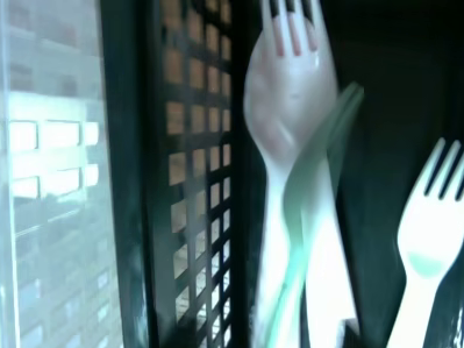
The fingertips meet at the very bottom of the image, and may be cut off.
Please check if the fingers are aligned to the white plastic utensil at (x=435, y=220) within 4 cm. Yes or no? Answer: no
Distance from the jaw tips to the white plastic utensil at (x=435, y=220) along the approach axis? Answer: 6.6 cm
